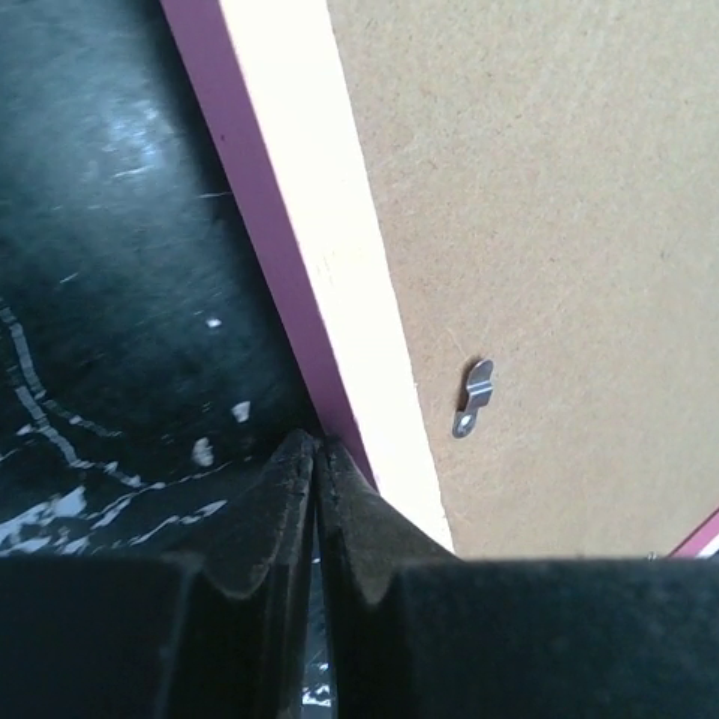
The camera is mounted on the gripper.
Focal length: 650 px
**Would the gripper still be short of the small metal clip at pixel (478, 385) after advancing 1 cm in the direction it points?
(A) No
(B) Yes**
B

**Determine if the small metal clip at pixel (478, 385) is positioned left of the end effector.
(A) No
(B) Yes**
A

